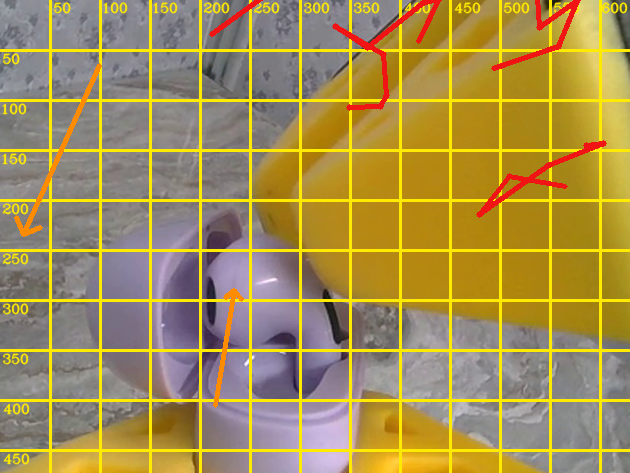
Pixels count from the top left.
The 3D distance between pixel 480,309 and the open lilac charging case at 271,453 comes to 2.8 centimetres.
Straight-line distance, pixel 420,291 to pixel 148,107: 61.5 centimetres.
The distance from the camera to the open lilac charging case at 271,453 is 6.6 centimetres.
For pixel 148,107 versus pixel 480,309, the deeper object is pixel 148,107.
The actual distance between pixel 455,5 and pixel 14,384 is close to 32.0 centimetres.
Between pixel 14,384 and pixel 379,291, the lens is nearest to pixel 379,291.
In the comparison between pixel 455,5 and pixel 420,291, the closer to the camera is pixel 420,291.
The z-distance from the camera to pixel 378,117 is 6.8 centimetres.
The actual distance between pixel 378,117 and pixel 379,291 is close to 2.0 centimetres.
